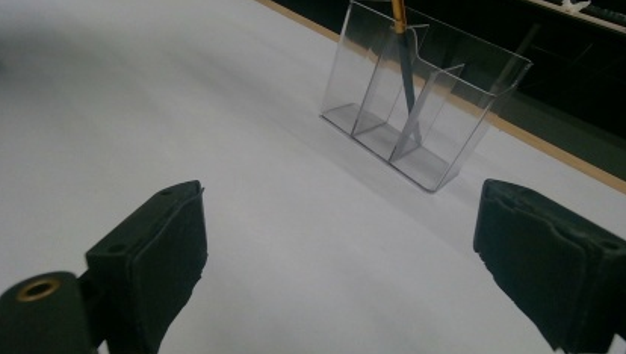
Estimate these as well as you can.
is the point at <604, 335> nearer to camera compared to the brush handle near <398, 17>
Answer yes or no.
Yes
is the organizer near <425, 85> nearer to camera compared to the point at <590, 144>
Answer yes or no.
Yes
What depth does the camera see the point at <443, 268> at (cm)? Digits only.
20.2
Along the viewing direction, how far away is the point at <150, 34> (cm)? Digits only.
35.7
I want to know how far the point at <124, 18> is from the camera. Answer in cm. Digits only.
37.1
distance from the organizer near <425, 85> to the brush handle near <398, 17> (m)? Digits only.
0.051
